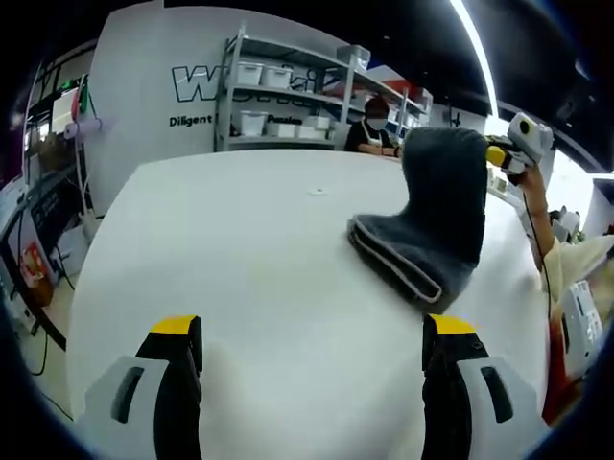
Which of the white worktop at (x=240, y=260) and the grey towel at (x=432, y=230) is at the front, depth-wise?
the white worktop
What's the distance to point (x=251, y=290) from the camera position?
19.0 cm
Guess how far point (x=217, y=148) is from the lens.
220.2 cm
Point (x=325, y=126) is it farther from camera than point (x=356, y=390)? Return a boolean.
true
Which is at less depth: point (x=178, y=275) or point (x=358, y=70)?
point (x=178, y=275)
